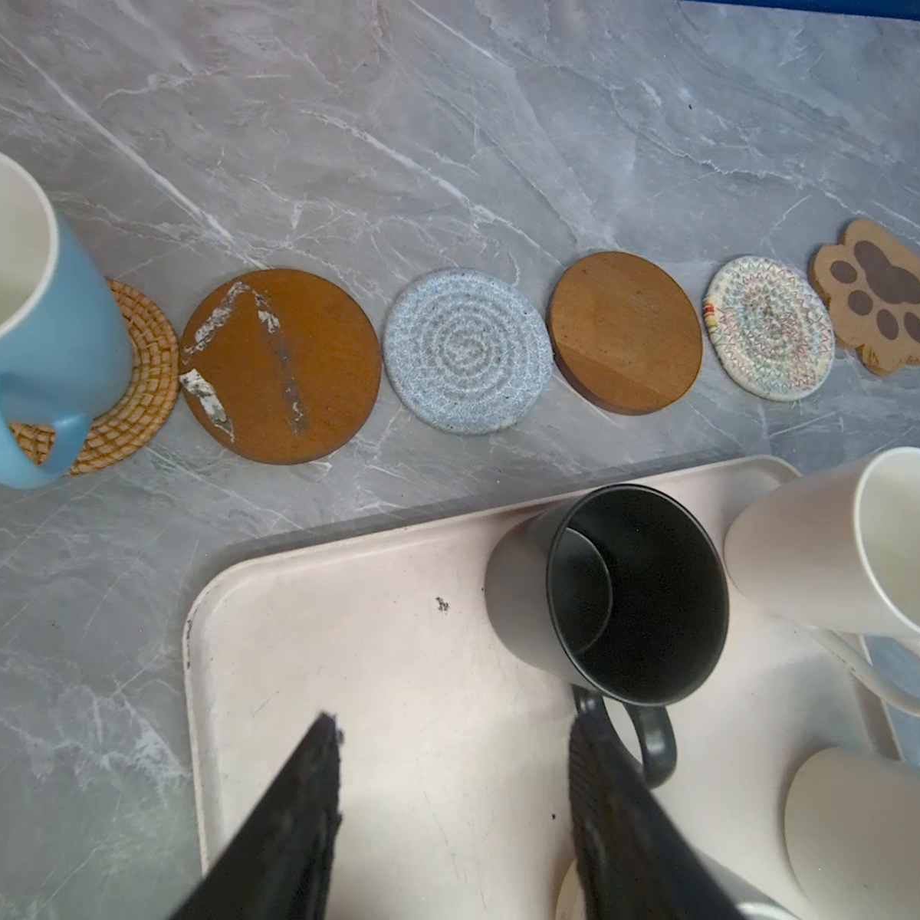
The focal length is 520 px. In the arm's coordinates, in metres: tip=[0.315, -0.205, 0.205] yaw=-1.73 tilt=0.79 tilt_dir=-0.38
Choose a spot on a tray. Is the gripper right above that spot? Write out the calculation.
Tray: pixel (349, 627)
Where the gripper would land: (374, 667)
Offset right in the picture ≈ -0.013 m
Offset up in the picture ≈ 0.019 m
Picture right, in the arm's axes = (cos(yaw), sin(yaw)) = (cos(-1.73), sin(-1.73)) = (-0.159, -0.987)
Picture up, in the arm's axes = (-sin(yaw), cos(yaw)) = (0.987, -0.159)
Move = offset right × picture right + offset up × picture up = -0.013 × (-0.159, -0.987) + 0.019 × (0.987, -0.159) = (0.021, 0.010) m
Target = tip + move = (0.315, -0.205) + (0.021, 0.010) = (0.336, -0.195) m
Length of the move = √(0.021² + 0.010²) = 0.023 m
Lined up (within 0.02 m)? 0.023 ≥ 0.02, so no
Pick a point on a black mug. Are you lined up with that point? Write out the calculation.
Black mug: pixel (606, 583)
Where the gripper would land: (374, 667)
Offset right in the picture ≈ 0.131 m
Offset up in the picture ≈ 0.040 m
Picture right, in the arm's axes = (cos(yaw), sin(yaw)) = (cos(-1.73), sin(-1.73)) = (-0.159, -0.987)
Picture up, in the arm's axes = (-sin(yaw), cos(yaw)) = (0.987, -0.159)
Move = offset right × picture right + offset up × picture up = 0.131 × (-0.159, -0.987) + 0.040 × (0.987, -0.159) = (0.019, -0.136) m
Target = tip + move = (0.315, -0.205) + (0.019, -0.136) = (0.334, -0.341) m
Length of the move = √(0.019² + (-0.136)²) = 0.137 m
Lined up (within 0.02 m)? 0.137 ≥ 0.02, so no
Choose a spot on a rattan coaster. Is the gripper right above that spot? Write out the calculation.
Rattan coaster: pixel (130, 423)
Where the gripper would land: (374, 667)
Offset right in the picture ≈ -0.132 m
Offset up in the picture ≈ 0.117 m
Picture right, in the arm's axes = (cos(yaw), sin(yaw)) = (cos(-1.73), sin(-1.73)) = (-0.159, -0.987)
Picture up, in the arm's axes = (-sin(yaw), cos(yaw)) = (0.987, -0.159)
Move = offset right × picture right + offset up × picture up = -0.132 × (-0.159, -0.987) + 0.117 × (0.987, -0.159) = (0.136, 0.112) m
Target = tip + move = (0.315, -0.205) + (0.136, 0.112) = (0.451, -0.093) m
Length of the move = √(0.136² + 0.112²) = 0.176 m
Lined up (within 0.02 m)? 0.176 ≥ 0.02, so no
